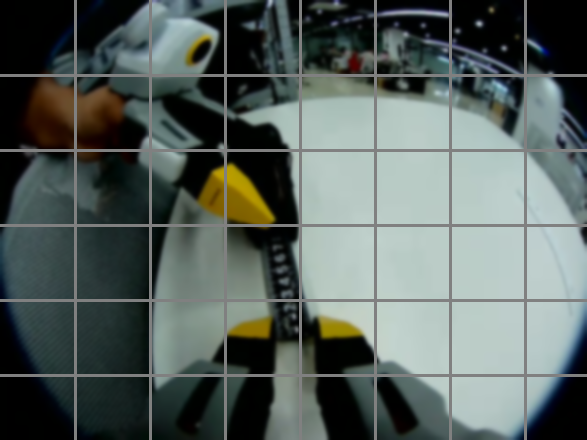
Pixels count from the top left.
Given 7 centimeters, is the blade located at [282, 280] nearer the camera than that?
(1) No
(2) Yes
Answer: (1) No
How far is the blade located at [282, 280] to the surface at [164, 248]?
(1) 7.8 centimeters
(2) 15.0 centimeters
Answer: (2) 15.0 centimeters
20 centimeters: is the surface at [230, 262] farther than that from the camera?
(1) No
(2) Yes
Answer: (1) No
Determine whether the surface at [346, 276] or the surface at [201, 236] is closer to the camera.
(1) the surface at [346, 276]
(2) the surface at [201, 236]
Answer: (1) the surface at [346, 276]
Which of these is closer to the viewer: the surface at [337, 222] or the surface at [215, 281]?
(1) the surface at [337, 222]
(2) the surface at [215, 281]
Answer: (2) the surface at [215, 281]
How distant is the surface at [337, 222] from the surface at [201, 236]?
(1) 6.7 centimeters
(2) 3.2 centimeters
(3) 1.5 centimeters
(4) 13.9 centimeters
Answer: (4) 13.9 centimeters
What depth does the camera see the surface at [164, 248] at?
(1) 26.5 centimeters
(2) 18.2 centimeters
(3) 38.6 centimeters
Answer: (2) 18.2 centimeters
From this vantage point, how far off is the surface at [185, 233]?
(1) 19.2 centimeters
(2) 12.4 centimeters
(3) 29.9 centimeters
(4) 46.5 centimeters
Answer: (1) 19.2 centimeters
